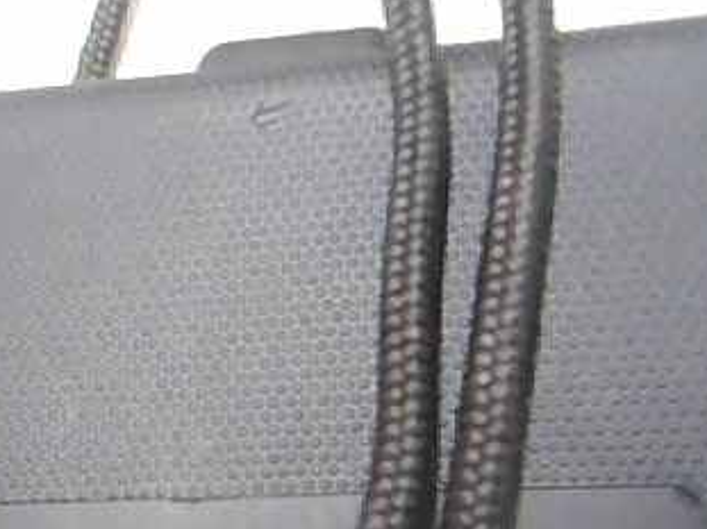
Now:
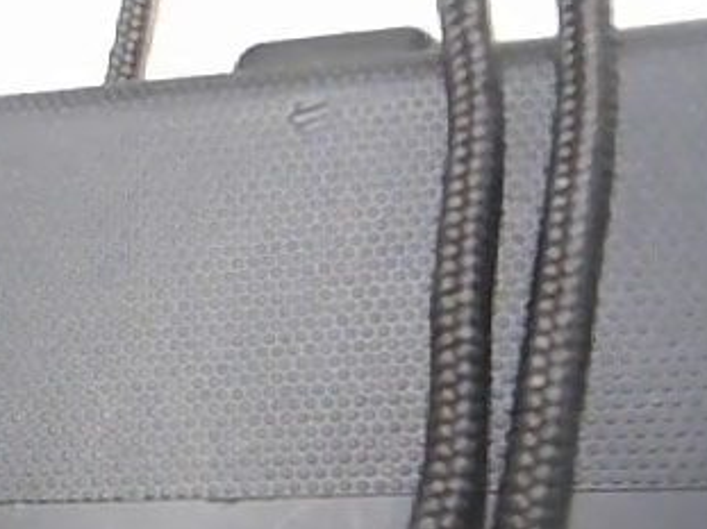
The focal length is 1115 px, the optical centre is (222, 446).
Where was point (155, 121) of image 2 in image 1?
[118, 120]
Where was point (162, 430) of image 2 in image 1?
[125, 430]
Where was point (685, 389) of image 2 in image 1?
[642, 387]
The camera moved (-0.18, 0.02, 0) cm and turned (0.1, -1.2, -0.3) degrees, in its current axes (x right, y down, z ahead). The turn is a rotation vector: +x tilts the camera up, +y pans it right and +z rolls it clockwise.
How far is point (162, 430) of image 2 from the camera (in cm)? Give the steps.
Same point in image 1: (125, 430)
Lens distortion: small
With the camera's turn undone = (125, 430) rotated by (-0.1, 1.2, 0.3) degrees = (149, 432)
Shift in x = 149 − 162 = -13 px
Pixels from centre = 149 − 222 = -73 px
Depth = (focal length × move right − pixels from centre × move ahead) ÷ shift = (1115 × (-0.18) − (-73) × 0) ÷ (-13) = (-200.7 − 0) ÷ (-13) = -200.7 ÷ (-13) = 15.4 cm
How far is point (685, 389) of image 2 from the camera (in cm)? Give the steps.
Same point in image 1: (642, 387)
Lens distortion: small
With the camera's turn undone = (642, 387) rotated by (-0.1, 1.2, 0.3) degrees = (669, 391)
Shift in x = 669 − 685 = -16 px
Pixels from centre = 669 − 222 = 447 px
Depth = (focal length × move right − pixels from centre × move ahead) ÷ shift = (1115 × (-0.18) − 447 × 0) ÷ (-16) = (-200.7 − 0) ÷ (-16) = -200.7 ÷ (-16) = 12.5 cm
